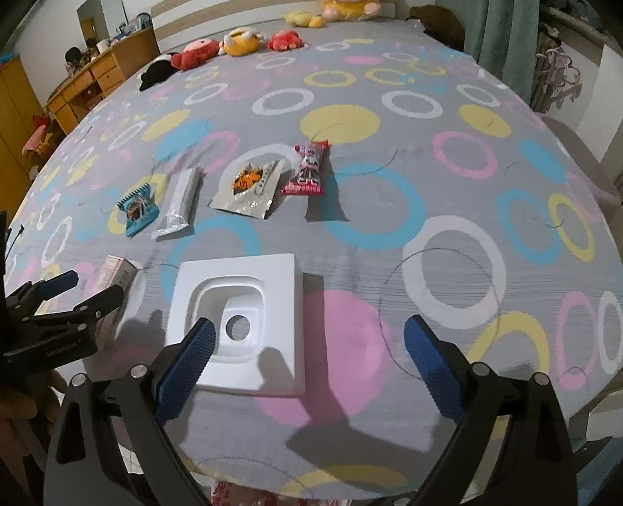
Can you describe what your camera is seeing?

My gripper is over a bed with a grey sheet patterned in colourful circles, holding a white moulded tray, a few small wrapped packets and some soft toys at the far end.

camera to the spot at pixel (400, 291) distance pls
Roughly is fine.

18 cm, roughly.

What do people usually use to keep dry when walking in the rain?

An umbrella or raincoat

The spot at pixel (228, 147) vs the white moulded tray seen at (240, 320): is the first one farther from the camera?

yes

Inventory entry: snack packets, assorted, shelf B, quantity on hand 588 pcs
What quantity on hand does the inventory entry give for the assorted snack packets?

The entry gives 588 pcs on hand.

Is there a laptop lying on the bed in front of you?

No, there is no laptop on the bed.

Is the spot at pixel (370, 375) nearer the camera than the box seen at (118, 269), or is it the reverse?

I'd say the spot at pixel (370, 375).

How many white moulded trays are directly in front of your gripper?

Just one

